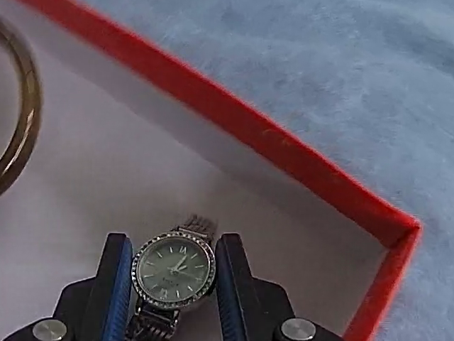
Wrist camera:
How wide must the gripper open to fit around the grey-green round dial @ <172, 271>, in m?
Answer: 0.020 meters
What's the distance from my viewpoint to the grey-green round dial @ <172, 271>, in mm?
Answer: 113 millimeters
